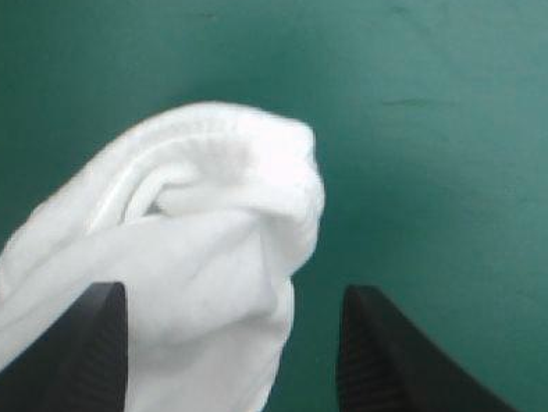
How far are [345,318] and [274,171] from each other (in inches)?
1.37

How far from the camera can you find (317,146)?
16.3cm

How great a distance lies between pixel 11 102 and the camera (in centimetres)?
16.0

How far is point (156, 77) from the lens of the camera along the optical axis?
159mm

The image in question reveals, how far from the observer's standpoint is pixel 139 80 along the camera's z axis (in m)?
0.159

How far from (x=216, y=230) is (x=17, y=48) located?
2.72 inches

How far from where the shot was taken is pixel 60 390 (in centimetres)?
8.4

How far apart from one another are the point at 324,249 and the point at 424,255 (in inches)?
0.93

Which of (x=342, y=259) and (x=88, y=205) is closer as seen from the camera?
(x=88, y=205)

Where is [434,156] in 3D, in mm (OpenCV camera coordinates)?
(37, -12, 163)

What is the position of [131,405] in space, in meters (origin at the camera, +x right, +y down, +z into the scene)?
(-0.029, 0.040, 0.140)

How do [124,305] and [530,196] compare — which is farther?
[530,196]

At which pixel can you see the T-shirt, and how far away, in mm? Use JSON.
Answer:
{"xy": [200, 213], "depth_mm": 135}

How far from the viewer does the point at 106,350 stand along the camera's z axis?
0.103 meters

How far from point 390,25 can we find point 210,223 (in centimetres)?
6.3

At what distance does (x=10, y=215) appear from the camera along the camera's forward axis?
166 mm

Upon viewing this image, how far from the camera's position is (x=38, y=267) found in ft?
0.433
